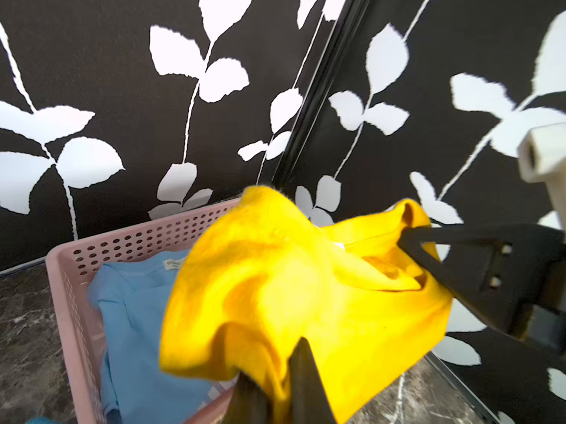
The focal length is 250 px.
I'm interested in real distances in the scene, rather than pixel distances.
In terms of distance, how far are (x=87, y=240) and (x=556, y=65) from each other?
659 millimetres

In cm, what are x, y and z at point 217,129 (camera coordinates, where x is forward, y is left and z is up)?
(45.2, 12.0, 14.1)

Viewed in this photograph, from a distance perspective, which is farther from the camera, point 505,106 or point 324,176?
point 324,176

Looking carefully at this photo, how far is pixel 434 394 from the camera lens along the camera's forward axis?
1.483 feet

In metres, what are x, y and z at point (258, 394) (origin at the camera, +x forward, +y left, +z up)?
(0.067, 0.007, -0.045)

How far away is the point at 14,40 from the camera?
0.219m

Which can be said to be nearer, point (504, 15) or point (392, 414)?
point (504, 15)

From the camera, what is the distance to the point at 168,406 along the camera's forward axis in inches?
11.60

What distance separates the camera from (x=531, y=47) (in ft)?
1.118

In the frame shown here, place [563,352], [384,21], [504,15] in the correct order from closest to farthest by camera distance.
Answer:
[563,352], [504,15], [384,21]

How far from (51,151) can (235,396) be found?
376 mm

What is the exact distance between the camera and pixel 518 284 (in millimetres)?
140

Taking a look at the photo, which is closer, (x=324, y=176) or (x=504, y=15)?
(x=504, y=15)

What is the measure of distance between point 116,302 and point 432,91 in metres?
0.581

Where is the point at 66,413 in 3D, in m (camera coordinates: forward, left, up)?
(0.280, 0.243, -0.212)

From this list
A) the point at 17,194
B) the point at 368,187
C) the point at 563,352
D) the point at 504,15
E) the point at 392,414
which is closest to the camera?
the point at 563,352

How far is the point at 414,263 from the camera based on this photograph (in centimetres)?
18.8

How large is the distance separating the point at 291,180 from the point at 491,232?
1.798 feet

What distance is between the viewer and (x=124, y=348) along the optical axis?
312 millimetres

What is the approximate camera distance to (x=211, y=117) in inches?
16.65

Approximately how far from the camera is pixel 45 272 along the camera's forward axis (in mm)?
358

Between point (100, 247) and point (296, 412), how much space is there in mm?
382

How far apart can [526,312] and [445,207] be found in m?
0.391
